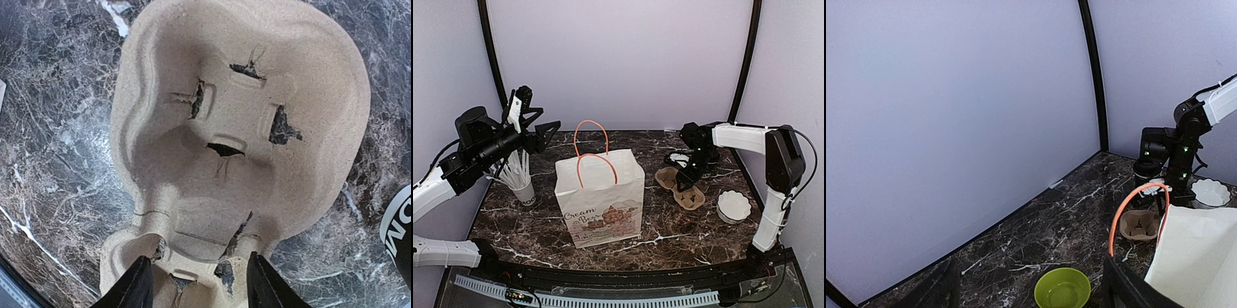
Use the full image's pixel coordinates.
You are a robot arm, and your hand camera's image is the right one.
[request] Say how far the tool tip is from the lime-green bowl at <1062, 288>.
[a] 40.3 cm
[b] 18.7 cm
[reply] [a]
